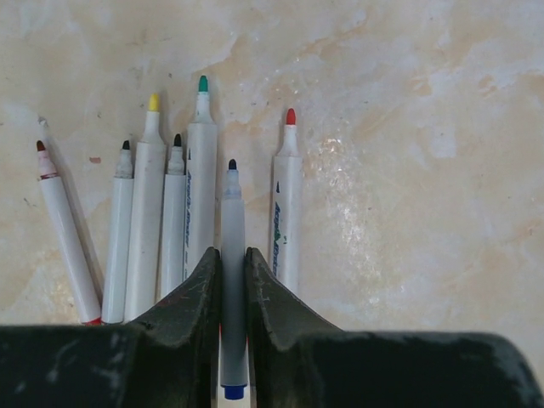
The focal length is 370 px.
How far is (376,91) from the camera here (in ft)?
0.536

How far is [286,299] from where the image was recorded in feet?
0.308

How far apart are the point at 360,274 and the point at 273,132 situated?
3.04 inches

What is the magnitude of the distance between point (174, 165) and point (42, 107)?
2.55 inches

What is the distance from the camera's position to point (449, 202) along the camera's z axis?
0.172m

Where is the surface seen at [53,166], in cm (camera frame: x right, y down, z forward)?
(-9.7, -1.7, 15.6)

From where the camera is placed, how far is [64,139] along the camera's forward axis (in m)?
0.157

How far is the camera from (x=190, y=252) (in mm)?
159

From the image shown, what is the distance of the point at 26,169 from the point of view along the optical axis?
15.7 cm

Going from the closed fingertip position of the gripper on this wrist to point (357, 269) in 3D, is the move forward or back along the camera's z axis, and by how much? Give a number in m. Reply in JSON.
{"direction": "forward", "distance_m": 0.025}

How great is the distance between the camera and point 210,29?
155mm

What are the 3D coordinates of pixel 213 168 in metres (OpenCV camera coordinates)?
(-0.026, -0.015, 0.159)

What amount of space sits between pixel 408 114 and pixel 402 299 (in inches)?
3.35

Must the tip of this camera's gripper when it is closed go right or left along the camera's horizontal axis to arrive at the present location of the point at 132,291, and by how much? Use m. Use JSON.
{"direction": "left", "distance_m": 0.048}

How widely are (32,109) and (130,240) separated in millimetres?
72

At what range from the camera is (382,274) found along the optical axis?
0.573 feet

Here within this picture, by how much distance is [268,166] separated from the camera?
0.164 meters

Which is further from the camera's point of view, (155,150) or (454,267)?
(454,267)

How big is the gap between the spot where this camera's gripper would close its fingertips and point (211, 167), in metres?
0.040

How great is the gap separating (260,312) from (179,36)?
0.125m

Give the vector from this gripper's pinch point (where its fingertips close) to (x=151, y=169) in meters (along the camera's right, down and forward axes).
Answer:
(-0.037, -0.036, 0.006)

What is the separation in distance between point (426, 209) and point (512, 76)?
0.068m

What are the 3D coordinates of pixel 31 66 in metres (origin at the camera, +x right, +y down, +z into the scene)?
(-0.105, -0.060, 0.152)
